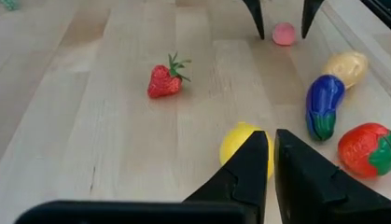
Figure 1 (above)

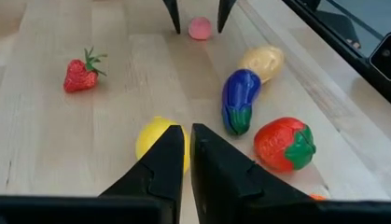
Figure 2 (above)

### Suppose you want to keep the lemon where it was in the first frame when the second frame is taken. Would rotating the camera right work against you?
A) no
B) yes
B

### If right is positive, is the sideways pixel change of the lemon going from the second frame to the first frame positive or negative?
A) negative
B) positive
B

